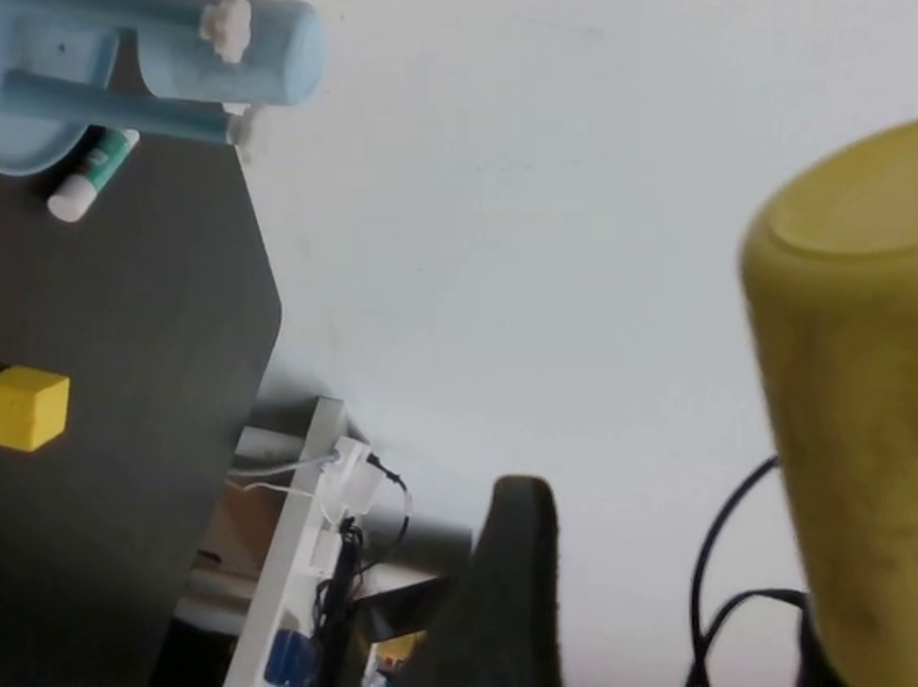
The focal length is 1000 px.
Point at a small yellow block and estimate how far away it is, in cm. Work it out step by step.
Pixel: (23, 402)
Opposite edges: (18, 448), (26, 368)
Size in pixels = sqrt((26 - 18)^2 + (448 - 368)^2) = 80 px
Real size ≈ 4.3 cm
Depth = focal length * real size / size in pixels = 1000 * 4.3 / 80 = 53.8 cm
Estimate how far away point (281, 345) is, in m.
1.065
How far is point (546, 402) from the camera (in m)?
1.037
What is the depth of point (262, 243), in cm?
91.3
